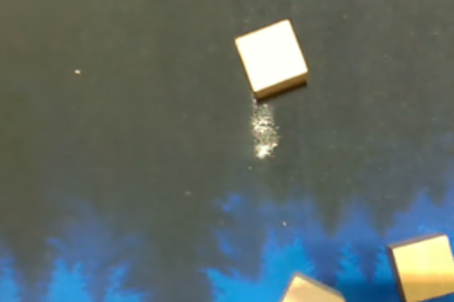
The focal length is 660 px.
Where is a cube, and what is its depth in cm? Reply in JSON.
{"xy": [424, 264], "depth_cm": 34.6}
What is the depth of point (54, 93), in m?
0.38
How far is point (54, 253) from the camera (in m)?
0.38
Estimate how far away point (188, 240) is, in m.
0.38
